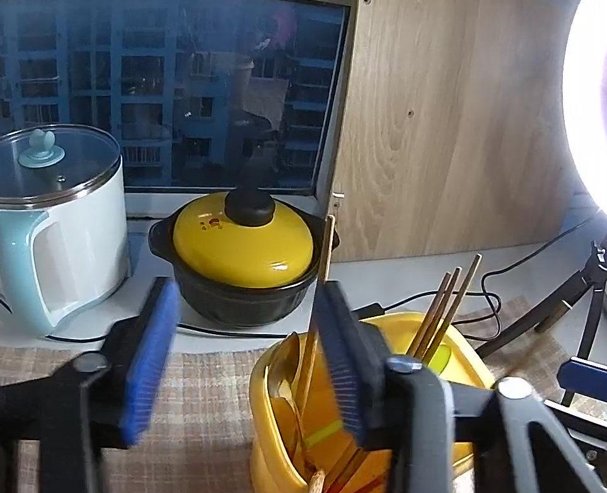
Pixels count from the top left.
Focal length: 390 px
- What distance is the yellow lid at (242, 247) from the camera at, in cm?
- roughly 36 centimetres
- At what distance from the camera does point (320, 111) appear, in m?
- roughly 0.52 metres
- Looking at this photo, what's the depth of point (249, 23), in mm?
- roughly 415 millimetres
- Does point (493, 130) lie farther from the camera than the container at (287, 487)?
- yes
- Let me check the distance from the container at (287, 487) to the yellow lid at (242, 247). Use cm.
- roughly 23 centimetres
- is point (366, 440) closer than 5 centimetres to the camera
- no
